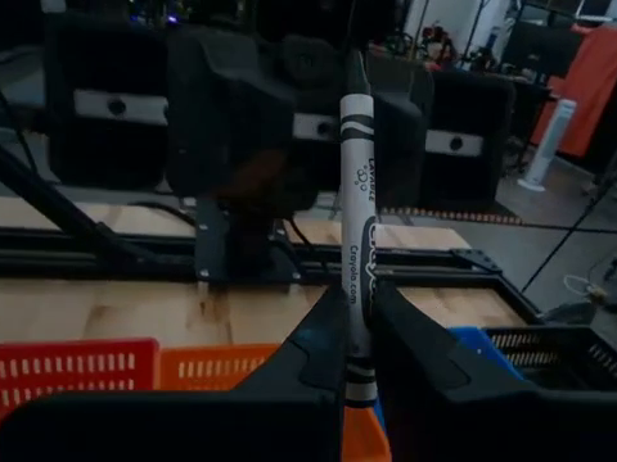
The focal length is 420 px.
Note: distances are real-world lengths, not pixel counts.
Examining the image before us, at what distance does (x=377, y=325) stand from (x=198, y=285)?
0.405 metres

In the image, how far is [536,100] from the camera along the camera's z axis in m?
3.897

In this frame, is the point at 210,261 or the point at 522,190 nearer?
the point at 210,261

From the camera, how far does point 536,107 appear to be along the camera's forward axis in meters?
3.942

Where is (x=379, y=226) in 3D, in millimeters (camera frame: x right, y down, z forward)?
(120, -8, 697)

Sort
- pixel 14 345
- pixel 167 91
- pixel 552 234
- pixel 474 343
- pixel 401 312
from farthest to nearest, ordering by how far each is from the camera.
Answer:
1. pixel 552 234
2. pixel 474 343
3. pixel 14 345
4. pixel 167 91
5. pixel 401 312

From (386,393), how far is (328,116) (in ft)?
0.391

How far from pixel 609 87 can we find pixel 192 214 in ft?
16.394

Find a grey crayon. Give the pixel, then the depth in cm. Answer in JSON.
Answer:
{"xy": [357, 244], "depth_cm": 10.2}

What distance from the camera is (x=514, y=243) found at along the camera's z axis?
2.850 m

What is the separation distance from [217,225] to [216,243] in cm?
4.2

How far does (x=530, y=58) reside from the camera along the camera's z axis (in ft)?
12.657

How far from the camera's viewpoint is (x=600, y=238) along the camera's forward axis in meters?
3.229

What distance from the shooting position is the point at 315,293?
514mm

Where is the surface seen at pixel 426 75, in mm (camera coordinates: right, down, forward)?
(47, -63, 166)

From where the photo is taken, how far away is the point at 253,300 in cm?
47.8

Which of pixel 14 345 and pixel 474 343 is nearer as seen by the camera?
pixel 14 345

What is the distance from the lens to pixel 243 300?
1.556 ft
